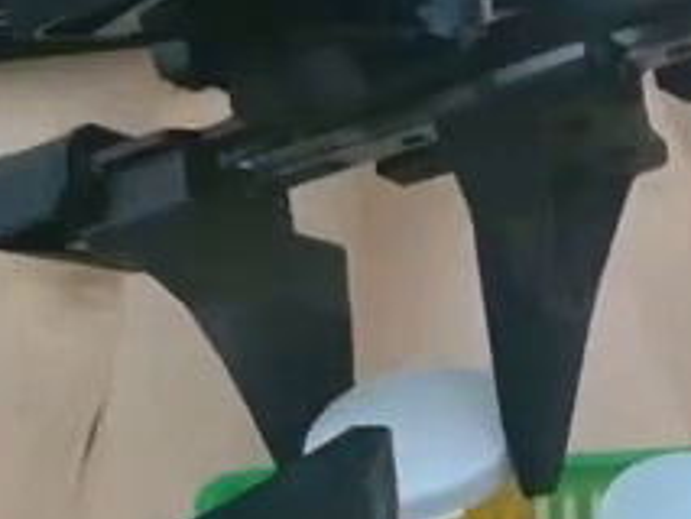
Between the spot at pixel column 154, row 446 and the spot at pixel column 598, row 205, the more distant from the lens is the spot at pixel column 154, row 446.
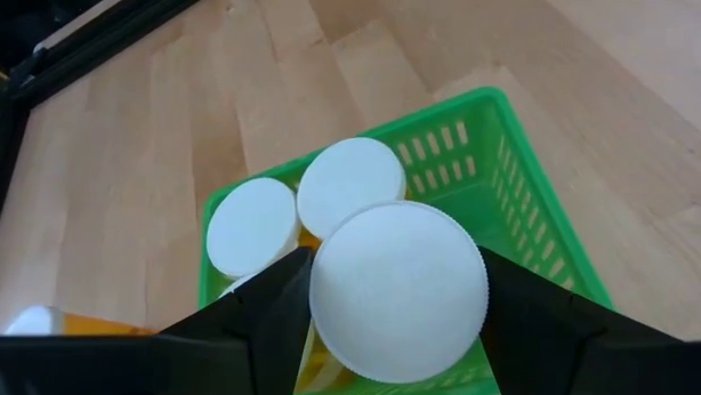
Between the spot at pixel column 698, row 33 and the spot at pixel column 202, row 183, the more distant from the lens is the spot at pixel column 202, row 183.
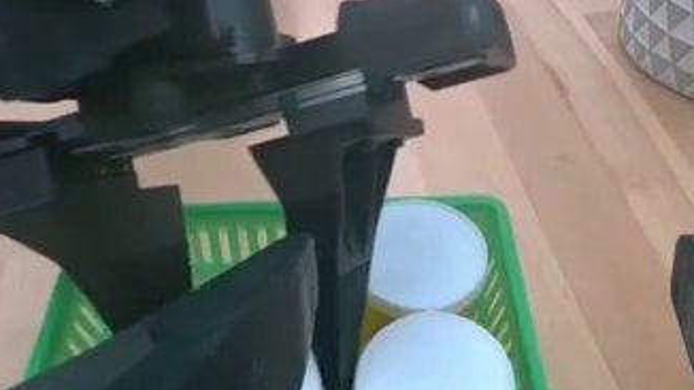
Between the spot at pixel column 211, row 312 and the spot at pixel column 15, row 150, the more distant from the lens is the spot at pixel column 15, row 150.
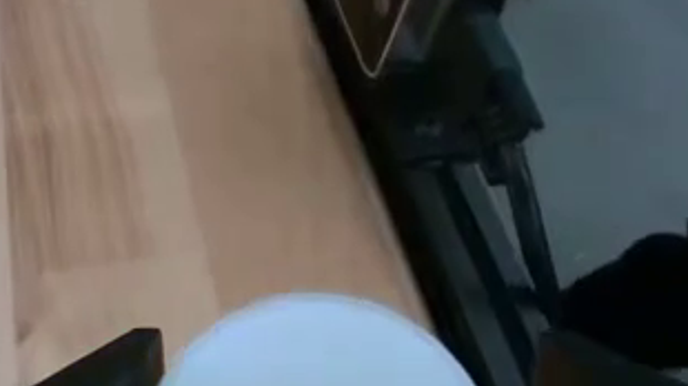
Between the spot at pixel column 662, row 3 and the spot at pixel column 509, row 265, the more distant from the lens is the spot at pixel column 662, row 3.
